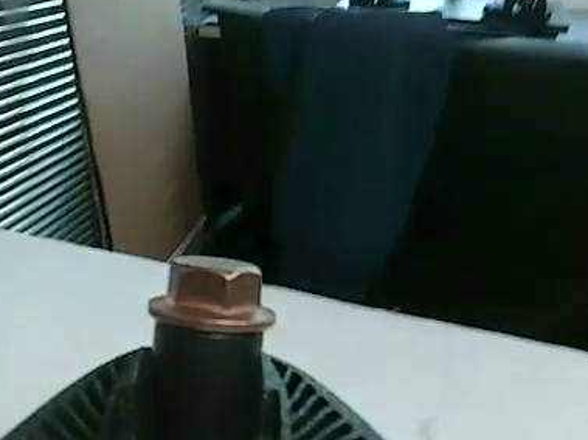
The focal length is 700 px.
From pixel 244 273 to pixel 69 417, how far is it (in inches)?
1.50

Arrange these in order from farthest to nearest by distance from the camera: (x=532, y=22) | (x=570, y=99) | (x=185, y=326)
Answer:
(x=532, y=22) > (x=570, y=99) > (x=185, y=326)

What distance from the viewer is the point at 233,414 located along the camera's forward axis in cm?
12.1

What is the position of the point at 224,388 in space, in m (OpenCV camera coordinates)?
(-0.012, 0.029, 0.120)

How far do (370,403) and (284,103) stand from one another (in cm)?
39.0

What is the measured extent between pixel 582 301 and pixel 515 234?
0.432ft

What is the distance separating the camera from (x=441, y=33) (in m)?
0.65

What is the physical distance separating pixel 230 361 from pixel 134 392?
0.02 metres

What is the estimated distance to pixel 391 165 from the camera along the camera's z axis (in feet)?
2.31

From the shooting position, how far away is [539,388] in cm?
47.2

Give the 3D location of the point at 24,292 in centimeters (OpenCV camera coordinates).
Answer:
(-21.5, 5.7, 53.9)

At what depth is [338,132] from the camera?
0.70 m

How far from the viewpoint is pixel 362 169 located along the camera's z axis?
2.332 feet

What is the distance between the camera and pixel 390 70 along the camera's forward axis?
66.5 centimetres

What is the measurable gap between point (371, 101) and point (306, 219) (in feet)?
0.47

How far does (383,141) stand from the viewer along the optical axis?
69.5 cm

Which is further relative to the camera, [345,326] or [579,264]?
[579,264]

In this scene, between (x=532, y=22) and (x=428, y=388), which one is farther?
(x=532, y=22)

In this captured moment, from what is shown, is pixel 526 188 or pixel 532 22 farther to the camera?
pixel 532 22

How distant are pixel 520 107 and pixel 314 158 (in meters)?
0.20

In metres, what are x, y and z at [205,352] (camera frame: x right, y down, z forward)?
(-0.015, 0.023, 0.118)

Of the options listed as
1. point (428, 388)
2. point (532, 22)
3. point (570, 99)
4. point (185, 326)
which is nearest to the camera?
point (185, 326)

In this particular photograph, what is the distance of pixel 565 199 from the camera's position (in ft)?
2.54
